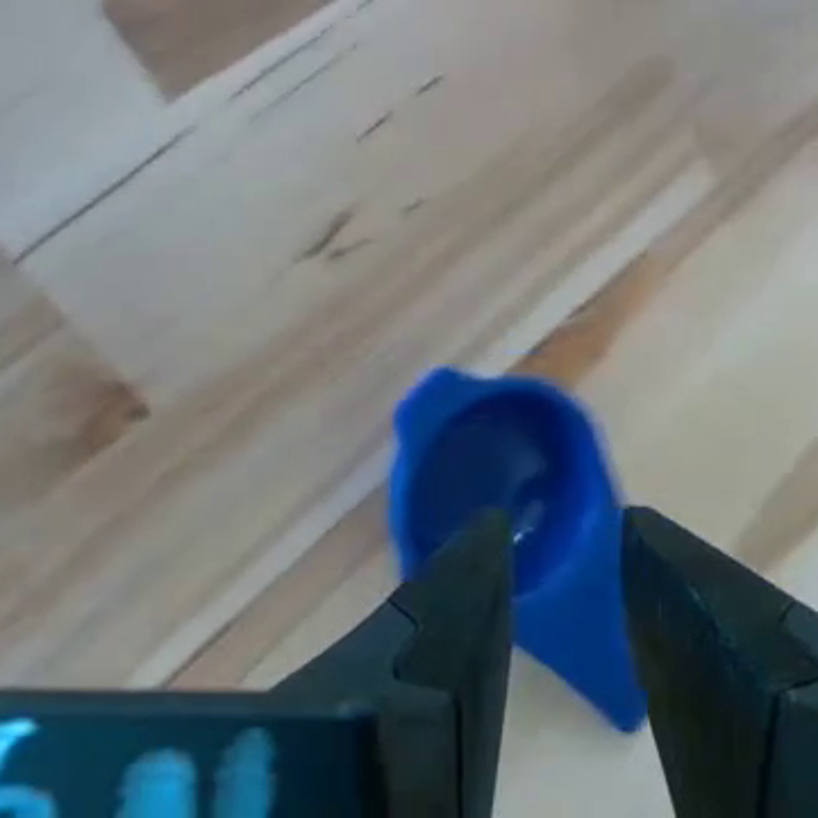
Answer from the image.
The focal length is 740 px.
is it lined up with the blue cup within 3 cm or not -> yes
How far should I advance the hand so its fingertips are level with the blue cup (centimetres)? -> 6.5
